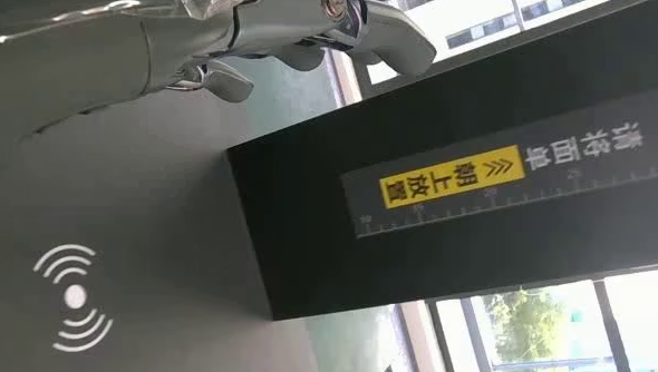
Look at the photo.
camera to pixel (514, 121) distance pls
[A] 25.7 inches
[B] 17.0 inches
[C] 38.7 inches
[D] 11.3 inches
[D]
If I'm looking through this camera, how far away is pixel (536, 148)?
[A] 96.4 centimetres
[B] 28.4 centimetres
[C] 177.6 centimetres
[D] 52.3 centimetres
[B]
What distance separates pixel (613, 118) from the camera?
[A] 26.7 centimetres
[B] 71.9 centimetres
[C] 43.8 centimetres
[A]
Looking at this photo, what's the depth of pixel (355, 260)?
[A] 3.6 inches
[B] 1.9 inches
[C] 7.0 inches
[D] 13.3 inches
[D]
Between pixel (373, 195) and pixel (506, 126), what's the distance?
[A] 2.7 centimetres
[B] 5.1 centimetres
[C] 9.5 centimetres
[C]
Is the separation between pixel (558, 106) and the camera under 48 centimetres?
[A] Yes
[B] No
[A]
